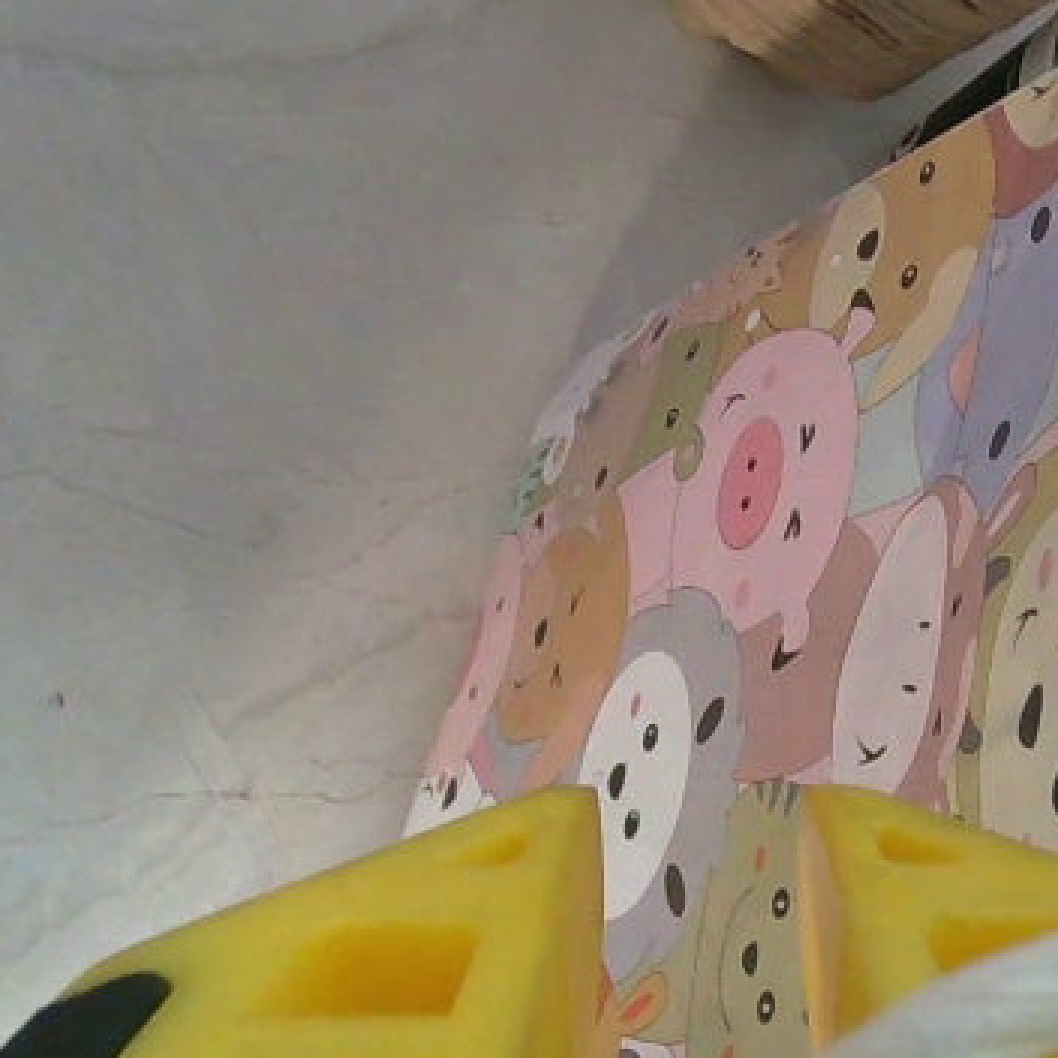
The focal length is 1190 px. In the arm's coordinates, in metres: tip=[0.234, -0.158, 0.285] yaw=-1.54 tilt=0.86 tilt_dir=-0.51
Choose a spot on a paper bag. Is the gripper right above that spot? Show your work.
Paper bag: pixel (891, 491)
Where the gripper would land: (190, 751)
Error right in the picture ≈ 0.069 m
Error up in the picture ≈ 0.044 m
Picture right, in the arm's axes = (cos(yaw), sin(yaw)) = (cos(-1.54), sin(-1.54)) = (0.031, -1.000)
Picture up, in the arm's axes = (-sin(yaw), cos(yaw)) = (1.000, 0.031)
Move = error right × picture right + error up × picture up = 0.069 × (0.031, -1.000) + 0.044 × (1.000, 0.031) = (0.046, -0.068) m
Target = tip + move = (0.234, -0.158) + (0.046, -0.068) = (0.280, -0.226) m
Length of the move = √(0.046² + (-0.068)²) = 0.082 m
Lined up (within 0.02 m)? 0.082 ≥ 0.02, so no
